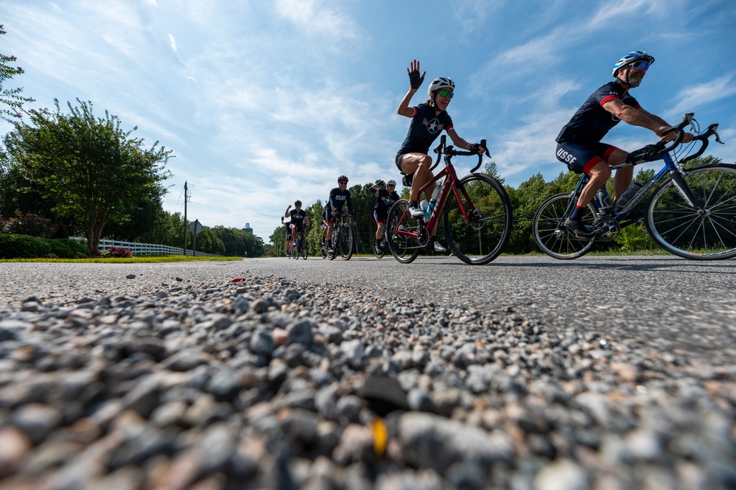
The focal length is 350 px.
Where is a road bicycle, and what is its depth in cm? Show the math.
Position in the image: (460, 214)
Edge pixels: (389, 241), (507, 195)
Size in the image = √((507 − 389)² + (241 − 195)²) = 127 px
Actual size ≈ 113.4 cm
Depth = focal length × actual size / size in the image = 350 × 113.4 / 127 = 312.5 cm
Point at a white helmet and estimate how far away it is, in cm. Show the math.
Position in the image: (633, 60)
Edge pixels: (614, 66), (650, 54)
Size in the image = √((650 − 614)² + (66 − 54)²) = 38 px
Actual size ≈ 28.3 cm
Depth = focal length × actual size / size in the image = 350 × 28.3 / 38 = 260.7 cm
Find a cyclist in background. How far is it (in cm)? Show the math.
Position in the image: (425, 135)
Edge pixels: (418, 61), (435, 251)
Size in the image = √((435 − 418)² + (251 − 61)²) = 191 px
Actual size ≈ 173.9 cm
Depth = focal length × actual size / size in the image = 350 × 173.9 / 191 = 318.7 cm
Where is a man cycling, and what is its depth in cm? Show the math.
Position in the image: (599, 124)
Edge pixels: (569, 228), (640, 51)
Size in the image = √((640 − 569)² + (228 − 51)²) = 191 px
Actual size ≈ 148.3 cm
Depth = focal length × actual size / size in the image = 350 × 148.3 / 191 = 271.8 cm
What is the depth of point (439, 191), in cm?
302.5
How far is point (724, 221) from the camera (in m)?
2.474
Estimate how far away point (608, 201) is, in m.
2.826
